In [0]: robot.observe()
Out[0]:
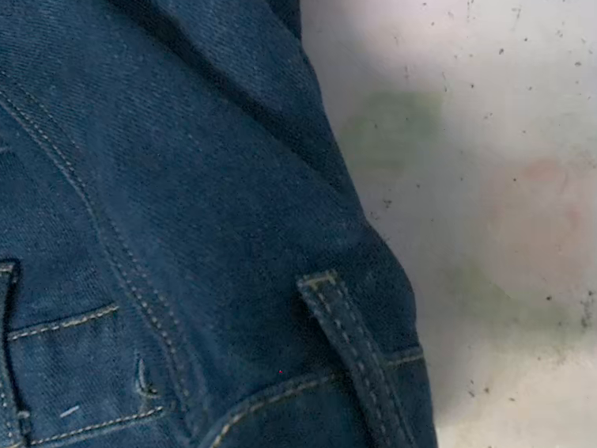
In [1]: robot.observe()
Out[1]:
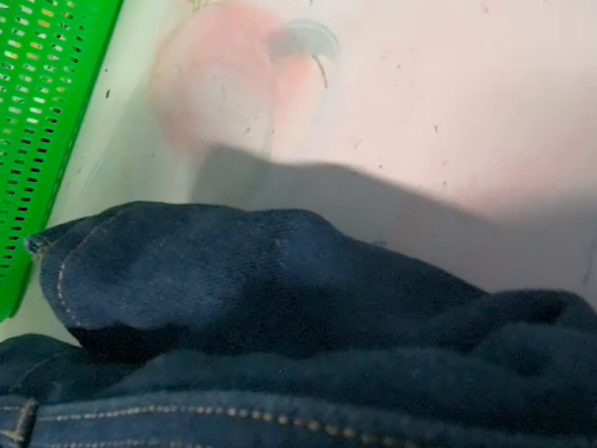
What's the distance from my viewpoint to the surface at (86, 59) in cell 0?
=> 6.7 inches or so.
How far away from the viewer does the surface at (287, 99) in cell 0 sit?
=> It's roughly 6.6 inches from the lens.
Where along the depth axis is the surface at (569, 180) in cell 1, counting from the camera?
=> That's 4.3 inches.
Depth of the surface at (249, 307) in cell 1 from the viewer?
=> 5.7 inches or so.
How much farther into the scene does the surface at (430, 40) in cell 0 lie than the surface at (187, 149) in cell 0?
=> Depth difference is 1.7 inches.
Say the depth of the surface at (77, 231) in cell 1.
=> About 7.9 inches from the camera.
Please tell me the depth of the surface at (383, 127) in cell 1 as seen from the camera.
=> Approximately 6.3 inches.
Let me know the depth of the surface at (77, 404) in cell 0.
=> Roughly 7.7 inches.
